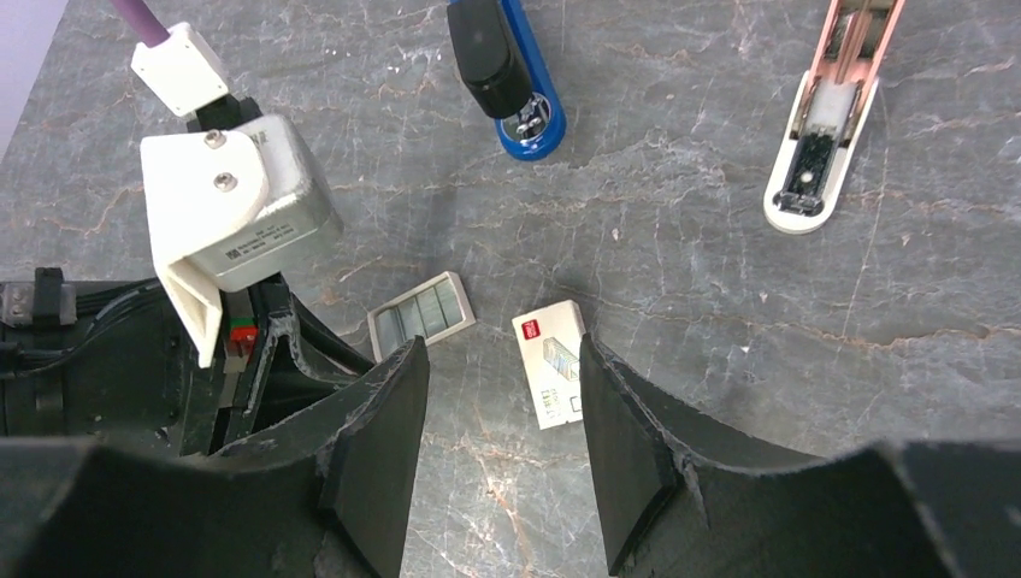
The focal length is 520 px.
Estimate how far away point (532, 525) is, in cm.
24.8
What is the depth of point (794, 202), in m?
0.22
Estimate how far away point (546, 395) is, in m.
0.24
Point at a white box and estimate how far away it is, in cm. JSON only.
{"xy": [547, 328], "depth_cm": 24.5}
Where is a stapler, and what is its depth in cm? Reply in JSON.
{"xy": [834, 96], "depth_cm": 20.9}
